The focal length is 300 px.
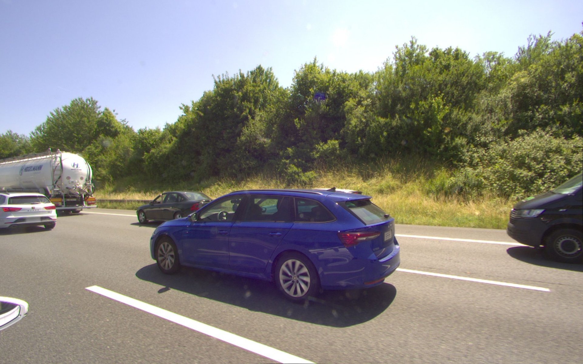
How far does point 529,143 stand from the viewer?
15652 mm

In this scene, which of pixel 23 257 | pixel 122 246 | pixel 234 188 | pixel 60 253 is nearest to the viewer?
pixel 23 257

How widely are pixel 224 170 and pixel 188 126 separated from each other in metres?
9.88

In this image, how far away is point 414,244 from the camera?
790 cm

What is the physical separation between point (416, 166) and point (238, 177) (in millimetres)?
14414

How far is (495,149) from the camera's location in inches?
648

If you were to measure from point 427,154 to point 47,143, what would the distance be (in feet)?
184

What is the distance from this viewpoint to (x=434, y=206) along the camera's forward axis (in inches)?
544

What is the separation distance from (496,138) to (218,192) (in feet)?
63.0

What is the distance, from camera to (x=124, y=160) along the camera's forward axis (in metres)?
39.5

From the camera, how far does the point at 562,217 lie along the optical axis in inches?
226

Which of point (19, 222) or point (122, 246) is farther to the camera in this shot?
point (19, 222)

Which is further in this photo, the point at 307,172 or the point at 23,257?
the point at 307,172

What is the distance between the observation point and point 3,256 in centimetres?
682

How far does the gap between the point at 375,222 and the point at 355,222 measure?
26 centimetres

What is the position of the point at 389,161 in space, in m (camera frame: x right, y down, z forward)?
(6.73, -1.75, 20.53)

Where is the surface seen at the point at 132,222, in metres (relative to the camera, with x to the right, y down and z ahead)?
(-7.36, 1.56, 13.74)

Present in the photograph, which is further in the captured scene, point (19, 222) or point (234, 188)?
point (234, 188)

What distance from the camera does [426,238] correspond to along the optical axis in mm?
8807

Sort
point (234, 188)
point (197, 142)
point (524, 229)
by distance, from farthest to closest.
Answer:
point (197, 142)
point (234, 188)
point (524, 229)

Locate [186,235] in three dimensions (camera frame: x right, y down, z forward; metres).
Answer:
(-1.75, 0.77, 4.96)

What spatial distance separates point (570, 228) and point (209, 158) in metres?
26.0

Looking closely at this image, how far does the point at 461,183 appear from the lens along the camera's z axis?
49.6 feet
